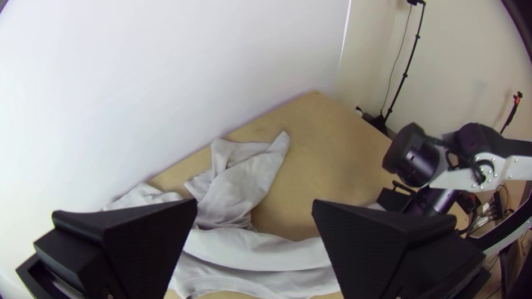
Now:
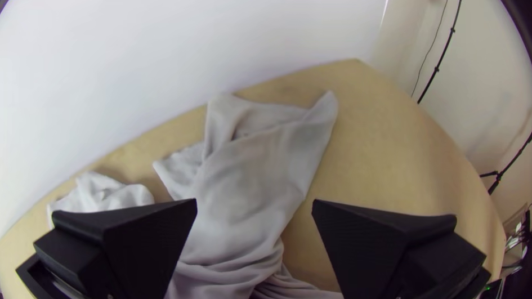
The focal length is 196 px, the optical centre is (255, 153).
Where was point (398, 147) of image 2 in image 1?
[334, 160]
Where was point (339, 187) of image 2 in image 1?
[287, 188]
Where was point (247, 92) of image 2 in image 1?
[234, 134]
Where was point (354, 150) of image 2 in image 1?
[299, 166]
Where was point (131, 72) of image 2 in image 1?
[163, 131]
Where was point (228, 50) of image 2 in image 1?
[219, 109]
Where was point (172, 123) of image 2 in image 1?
[190, 158]
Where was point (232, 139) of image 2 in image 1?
[226, 167]
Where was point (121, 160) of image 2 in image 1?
[161, 183]
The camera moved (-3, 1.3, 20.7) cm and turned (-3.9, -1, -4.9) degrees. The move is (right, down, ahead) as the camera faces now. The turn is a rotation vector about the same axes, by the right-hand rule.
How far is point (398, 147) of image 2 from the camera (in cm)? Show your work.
Same point in image 1: (334, 160)
Lens distortion: too large to triangulate
Depth by eye ≈ 26.6 cm
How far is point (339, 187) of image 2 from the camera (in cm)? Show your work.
Same point in image 1: (287, 188)
Lens distortion: too large to triangulate
Depth by eye ≈ 22.4 cm
